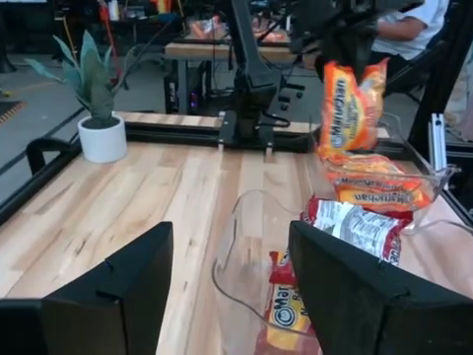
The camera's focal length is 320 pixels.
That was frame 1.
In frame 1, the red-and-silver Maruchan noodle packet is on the right.
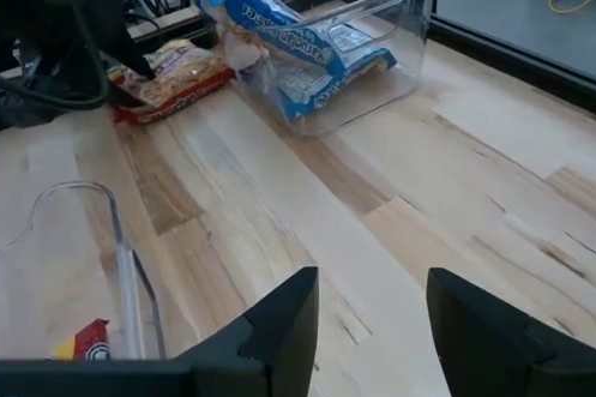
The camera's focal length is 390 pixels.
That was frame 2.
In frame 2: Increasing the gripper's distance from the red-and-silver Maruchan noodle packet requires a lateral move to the right.
